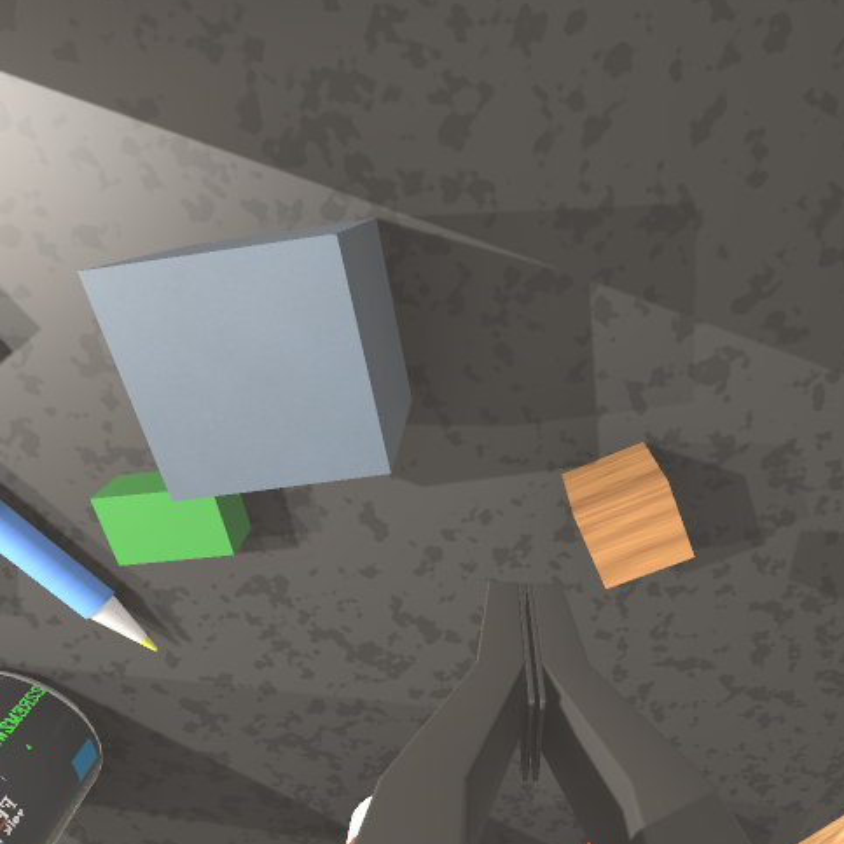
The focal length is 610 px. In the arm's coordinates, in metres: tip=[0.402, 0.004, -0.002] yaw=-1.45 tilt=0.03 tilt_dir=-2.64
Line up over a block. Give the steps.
Block: at (259, 359)
Going straight down, the gripper lands at: (504, 447)
Gap right in the picture ≈ -0.055 m
Gap up in the picture ≈ 0.040 m
Picture right, in the arm's axes = (cos(yaw), sin(yaw)) = (cos(-1.45), sin(-1.45)) = (0.121, -0.993)
Picture up, in the arm's axes = (-sin(yaw), cos(yaw)) = (0.993, 0.121)
Move = gap right · picture right + gap up · picture up = -0.055 · (0.121, -0.993) + 0.040 · (0.993, 0.121) = (0.033, 0.059) m
Goal = tip + move = (0.402, 0.004) + (0.033, 0.059) = (0.435, 0.063) m
Length of the move = √(0.033² + 0.059²) = 0.068 m
Already lined up (within 0.02 m)? 0.068 ≥ 0.02, so no
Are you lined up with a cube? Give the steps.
Cube: at (628, 516)
Going straight down, the gripper lands at: (504, 447)
Gap right in the picture ≈ 0.034 m
Gap up in the picture ≈ -0.008 m
Picture right, in the arm's axes = (cos(yaw), sin(yaw)) = (cos(-1.45), sin(-1.45)) = (0.121, -0.993)
Picture up, in the arm's axes = (-sin(yaw), cos(yaw)) = (0.993, 0.121)
Move = gap right · picture right + gap up · picture up = 0.034 · (0.121, -0.993) + (-0.008) · (0.993, 0.121) = (-0.004, -0.035) m
Goal = tip + move = (0.402, 0.004) + (-0.004, -0.035) = (0.398, -0.031) m
Length of the move = √((-0.004)² + (-0.035)²) = 0.035 m
Lined up (within 0.02 m)? 0.035 ≥ 0.02, so no
